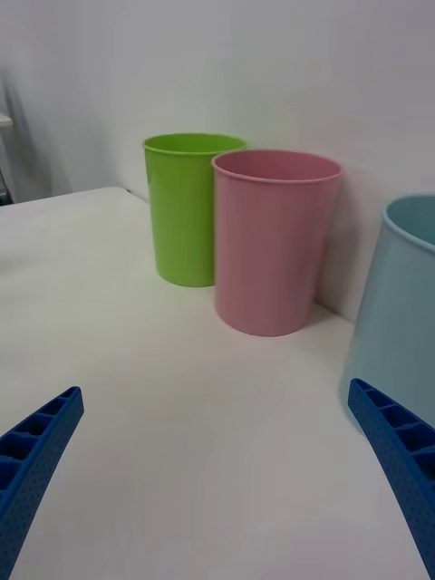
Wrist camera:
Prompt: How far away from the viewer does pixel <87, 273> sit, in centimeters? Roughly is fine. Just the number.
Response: 63

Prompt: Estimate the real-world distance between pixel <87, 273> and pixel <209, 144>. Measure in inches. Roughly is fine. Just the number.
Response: 12

